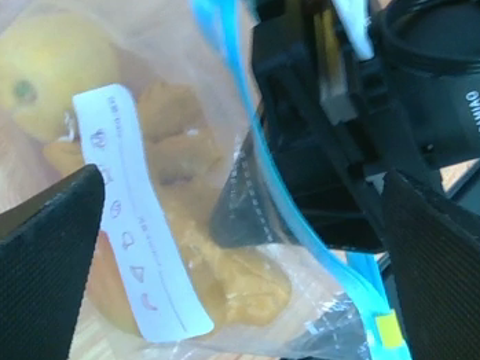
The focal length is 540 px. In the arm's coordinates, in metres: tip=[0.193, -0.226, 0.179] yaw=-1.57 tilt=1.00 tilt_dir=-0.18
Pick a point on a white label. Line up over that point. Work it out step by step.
White label: at (171, 313)
Spot straight below the gripper: (166, 175)
Gap right in the image ≈ -0.008 m
Gap up in the image ≈ -0.055 m
Image right, in the arm's axes = (cos(yaw), sin(yaw)) = (cos(-1.57), sin(-1.57)) = (0.001, -1.000)
Image up, in the arm's axes = (-sin(yaw), cos(yaw)) = (1.000, 0.001)
Move = gap right · image right + gap up · image up = -0.008 · (0.001, -1.000) + (-0.055) · (1.000, 0.001) = (-0.055, 0.008) m
New position = tip + move = (0.193, -0.226) + (-0.055, 0.008) = (0.138, -0.218) m
Distance to move = √((-0.055)² + 0.008²) = 0.056 m
Lined up already (within 0.02 m)? 0.056 ≥ 0.02, so no
